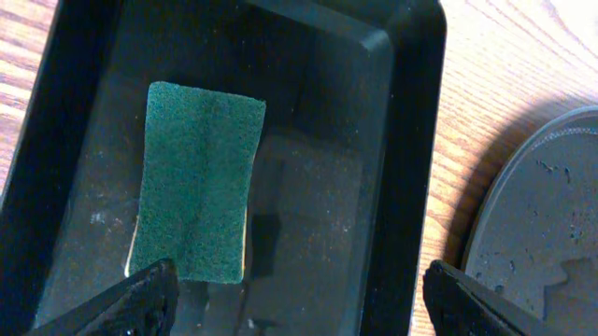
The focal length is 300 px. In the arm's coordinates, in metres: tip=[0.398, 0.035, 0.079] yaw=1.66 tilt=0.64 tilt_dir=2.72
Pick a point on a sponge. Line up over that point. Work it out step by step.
Sponge: pixel (204, 122)
Spot straight below the gripper: (248, 239)
Offset right in the picture ≈ -0.028 m
Offset up in the picture ≈ 0.060 m
Picture right, in the arm's axes = (cos(yaw), sin(yaw)) = (cos(1.66), sin(1.66)) = (-0.089, 0.996)
Picture up, in the arm's axes = (-sin(yaw), cos(yaw)) = (-0.996, -0.089)
Move = offset right × picture right + offset up × picture up = -0.028 × (-0.089, 0.996) + 0.060 × (-0.996, -0.089) = (-0.057, -0.033) m
Goal = tip + move = (0.398, 0.035) + (-0.057, -0.033) = (0.341, 0.002) m
Length of the move = √((-0.057)² + (-0.033)²) = 0.066 m
Already lined up (within 0.02 m)? 0.066 ≥ 0.02, so no
